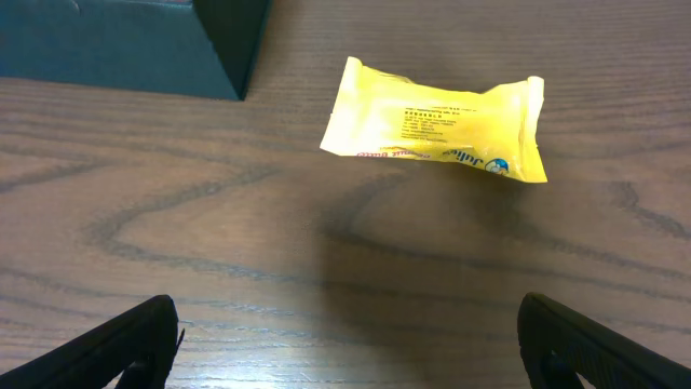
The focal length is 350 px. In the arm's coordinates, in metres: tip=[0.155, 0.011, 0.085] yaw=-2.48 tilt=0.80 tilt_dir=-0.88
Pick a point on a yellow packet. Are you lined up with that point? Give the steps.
Yellow packet: pixel (400, 119)
Going straight down, the gripper lands at: (347, 325)
Gap right in the image ~ 0.030 m
Gap up in the image ~ 0.111 m
Image right, in the arm's axes = (cos(yaw), sin(yaw)) = (cos(-2.48), sin(-2.48)) = (-0.789, -0.614)
Image up, in the arm's axes = (-sin(yaw), cos(yaw)) = (0.614, -0.789)
Move = gap right * image right + gap up * image up = 0.030 * (-0.789, -0.614) + 0.111 * (0.614, -0.789) = (0.044, -0.106) m
New position = tip + move = (0.155, 0.011) + (0.044, -0.106) = (0.199, -0.095) m
Distance to move = sqrt(0.044**2 + (-0.106)**2) = 0.115 m
Lined up (within 0.02 m)? 0.115 >= 0.02, so no
